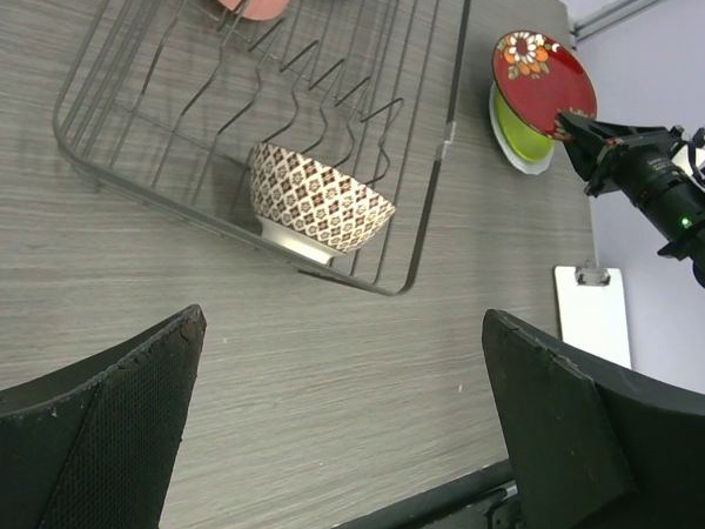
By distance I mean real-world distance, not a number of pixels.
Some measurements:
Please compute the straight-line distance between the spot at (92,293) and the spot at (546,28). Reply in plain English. Roughly 78 centimetres.
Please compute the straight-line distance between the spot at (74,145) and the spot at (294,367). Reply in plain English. Roughly 24 centimetres.
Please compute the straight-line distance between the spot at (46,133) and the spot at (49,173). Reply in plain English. Roughly 3 centimetres.
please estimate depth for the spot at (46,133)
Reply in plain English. 32 centimetres from the camera.
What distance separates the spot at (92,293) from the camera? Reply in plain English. About 32 centimetres.
